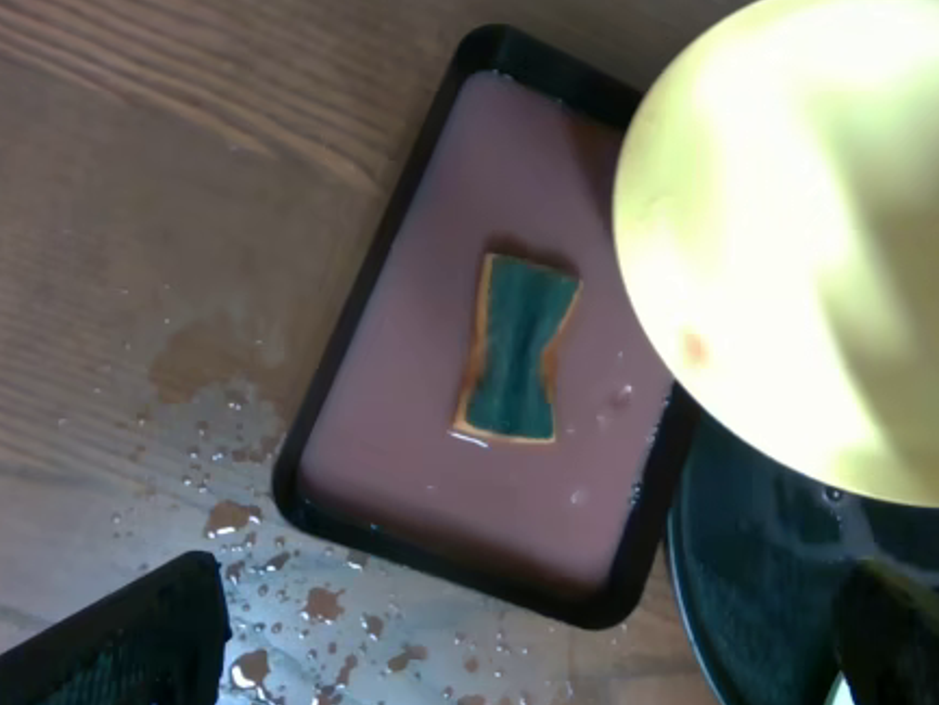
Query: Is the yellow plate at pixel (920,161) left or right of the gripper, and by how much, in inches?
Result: right 4.4 inches
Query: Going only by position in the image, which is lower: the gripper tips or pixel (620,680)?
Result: pixel (620,680)
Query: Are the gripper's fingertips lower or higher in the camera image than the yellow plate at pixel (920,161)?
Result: lower
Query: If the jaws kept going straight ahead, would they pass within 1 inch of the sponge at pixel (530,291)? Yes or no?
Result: no
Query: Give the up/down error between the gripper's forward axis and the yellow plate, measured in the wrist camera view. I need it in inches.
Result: up 1.2 inches
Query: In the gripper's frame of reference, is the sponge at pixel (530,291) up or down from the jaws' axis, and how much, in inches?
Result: down 2.4 inches
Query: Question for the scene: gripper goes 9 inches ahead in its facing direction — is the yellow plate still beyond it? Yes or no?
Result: no
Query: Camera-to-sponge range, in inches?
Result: around 14.0 inches
